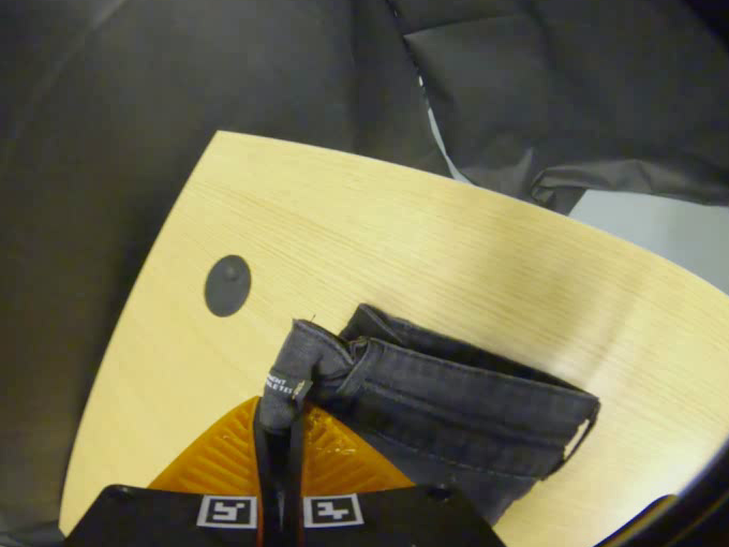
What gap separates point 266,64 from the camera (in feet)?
1.081

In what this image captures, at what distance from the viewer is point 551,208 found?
0.817 m

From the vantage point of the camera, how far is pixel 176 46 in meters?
0.245

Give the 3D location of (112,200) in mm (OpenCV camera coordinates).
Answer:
(-259, -88, 279)

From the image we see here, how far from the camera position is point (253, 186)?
0.945ft

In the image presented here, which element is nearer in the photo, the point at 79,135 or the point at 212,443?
the point at 212,443

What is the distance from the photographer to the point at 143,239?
336 millimetres

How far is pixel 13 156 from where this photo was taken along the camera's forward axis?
165 mm

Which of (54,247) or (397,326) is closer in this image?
(397,326)

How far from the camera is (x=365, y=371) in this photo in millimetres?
161

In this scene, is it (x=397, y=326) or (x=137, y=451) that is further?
(x=137, y=451)

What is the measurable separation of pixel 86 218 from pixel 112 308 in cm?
14.0

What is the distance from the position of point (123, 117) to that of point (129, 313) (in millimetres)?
259

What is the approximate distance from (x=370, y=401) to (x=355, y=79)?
472 mm

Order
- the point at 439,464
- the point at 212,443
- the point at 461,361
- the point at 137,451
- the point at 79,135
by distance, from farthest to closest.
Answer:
the point at 137,451
the point at 79,135
the point at 461,361
the point at 439,464
the point at 212,443

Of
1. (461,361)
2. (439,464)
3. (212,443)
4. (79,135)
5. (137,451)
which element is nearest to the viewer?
(212,443)

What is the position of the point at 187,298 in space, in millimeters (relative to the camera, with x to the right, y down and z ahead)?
(-164, 29, 290)

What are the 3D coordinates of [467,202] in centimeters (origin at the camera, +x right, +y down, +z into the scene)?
(6.4, -4.6, 19.6)

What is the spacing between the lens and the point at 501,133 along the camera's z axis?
2.308ft

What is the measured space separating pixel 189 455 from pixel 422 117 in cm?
75.9

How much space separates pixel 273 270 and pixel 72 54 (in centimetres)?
31.0

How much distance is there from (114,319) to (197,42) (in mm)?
397

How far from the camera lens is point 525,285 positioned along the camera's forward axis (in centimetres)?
17.0
